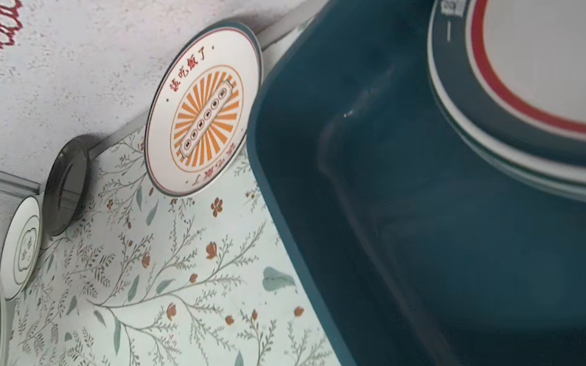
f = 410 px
* **the teal-blue plastic bin at (504,289) / the spot at (117,202) distance:** 42.9 centimetres
* **depth at the teal-blue plastic bin at (504,289):** 23.9 centimetres
* **depth reading for the spot at (8,143):** 60.6 centimetres
